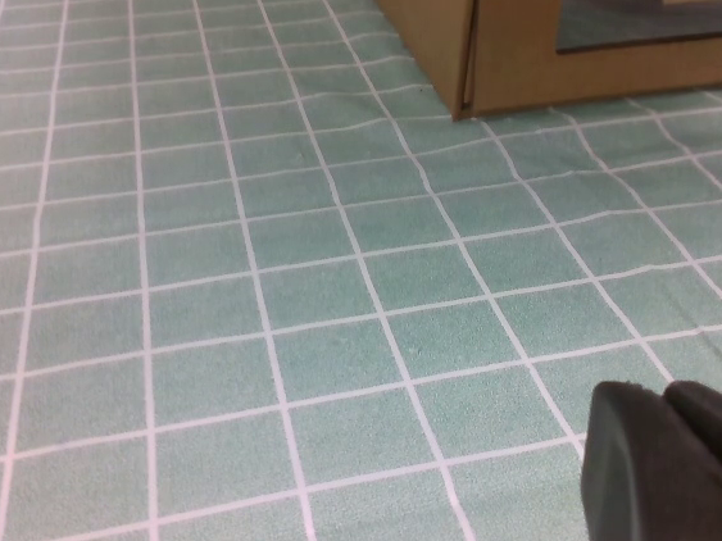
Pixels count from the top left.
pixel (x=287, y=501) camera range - 25.6 cm
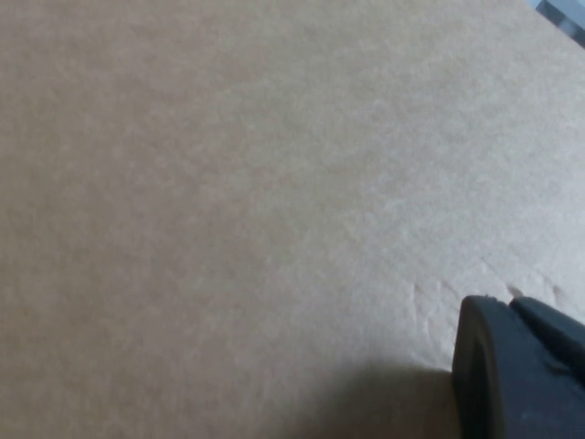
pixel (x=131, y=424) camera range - 10.9 cm
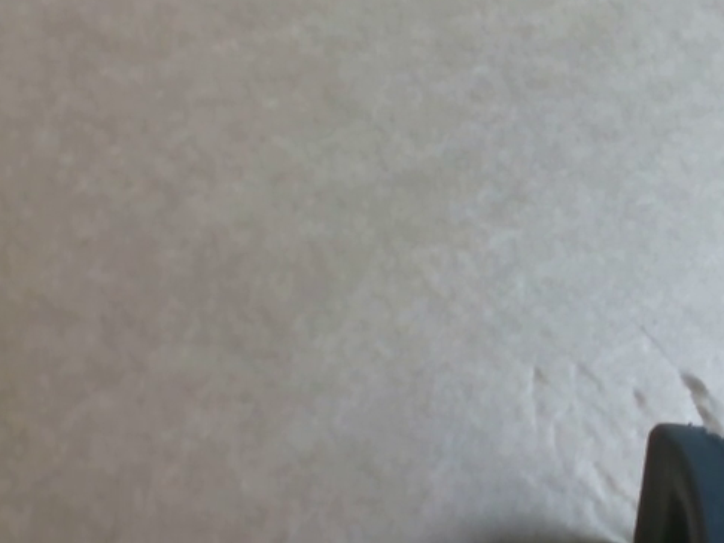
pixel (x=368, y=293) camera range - 13.7 cm
